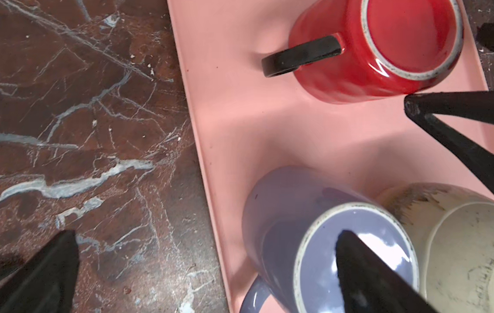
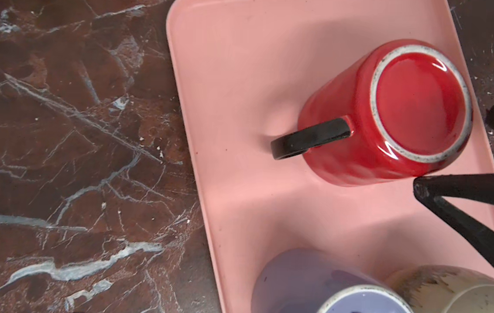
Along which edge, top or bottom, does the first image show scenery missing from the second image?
bottom

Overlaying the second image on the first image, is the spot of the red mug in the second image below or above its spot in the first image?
below

